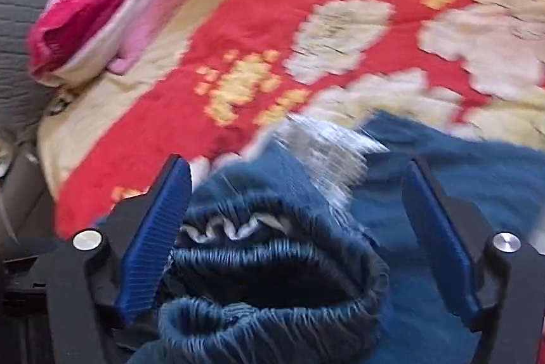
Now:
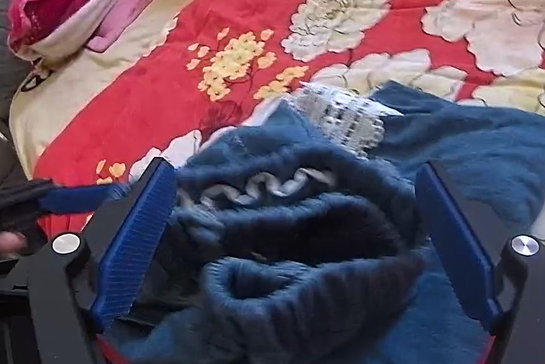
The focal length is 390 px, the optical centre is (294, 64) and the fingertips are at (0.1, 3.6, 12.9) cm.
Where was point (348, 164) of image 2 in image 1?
[298, 212]
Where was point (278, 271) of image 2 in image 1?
[228, 312]
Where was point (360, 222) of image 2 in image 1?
[304, 271]
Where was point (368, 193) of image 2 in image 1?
[318, 241]
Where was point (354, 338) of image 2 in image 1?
out of view
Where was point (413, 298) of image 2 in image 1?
[376, 342]
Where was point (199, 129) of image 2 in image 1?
[207, 156]
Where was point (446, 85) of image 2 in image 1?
[441, 110]
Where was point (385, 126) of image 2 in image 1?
[368, 162]
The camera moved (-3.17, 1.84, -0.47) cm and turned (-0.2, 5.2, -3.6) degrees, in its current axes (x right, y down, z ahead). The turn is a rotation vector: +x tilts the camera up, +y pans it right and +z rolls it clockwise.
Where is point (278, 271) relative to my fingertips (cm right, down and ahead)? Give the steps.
Same point in image 1: (228, 312)
Lens distortion: too large to triangulate
Estimated depth ≈ 11.6 cm
Right of the camera ≈ -0.5 cm
Down from the camera ≈ 6.8 cm
From the fingertips = (right, down, depth) − fingertips = (-0.5, 6.8, 11.6) − (0.1, 3.6, 12.9) = (-0.6, 3.2, -1.3) cm
Would closing now pinch that exact spot? no
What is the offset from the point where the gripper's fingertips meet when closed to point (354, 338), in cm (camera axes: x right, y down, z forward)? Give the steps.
Same point in image 1: out of view, so can't triangulate
Estimated depth ≈ 13.1 cm
Right of the camera ≈ 2.5 cm
Down from the camera ≈ 11.3 cm
From the fingertips = (right, down, depth) − fingertips = (2.5, 11.3, 13.1) − (0.1, 3.6, 12.9) = (2.4, 7.7, 0.2) cm
Would closing now pinch that exact spot? no
